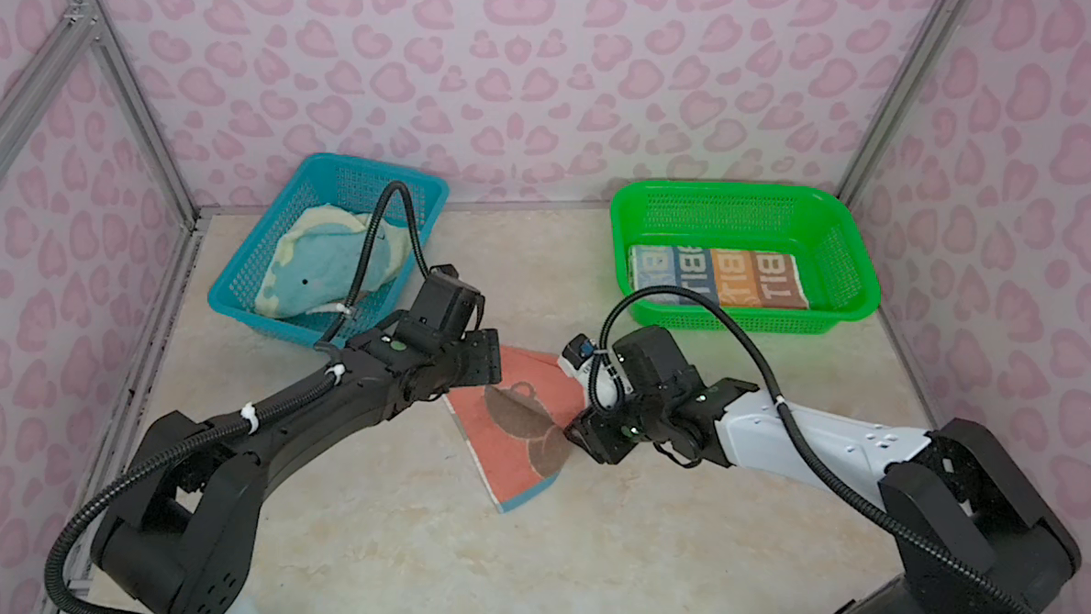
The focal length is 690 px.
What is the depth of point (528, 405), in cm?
94.2
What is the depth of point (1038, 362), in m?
0.855
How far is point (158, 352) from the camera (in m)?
1.067
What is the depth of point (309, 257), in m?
1.095
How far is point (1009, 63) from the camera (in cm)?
87.2
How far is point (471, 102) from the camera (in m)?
1.104
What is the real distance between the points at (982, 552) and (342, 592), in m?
0.656
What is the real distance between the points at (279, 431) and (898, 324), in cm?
103.4
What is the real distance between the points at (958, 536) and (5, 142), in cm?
94.7
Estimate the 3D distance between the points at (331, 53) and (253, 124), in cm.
19.3
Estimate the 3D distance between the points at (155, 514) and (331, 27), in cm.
75.4
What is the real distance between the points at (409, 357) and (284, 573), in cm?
38.6
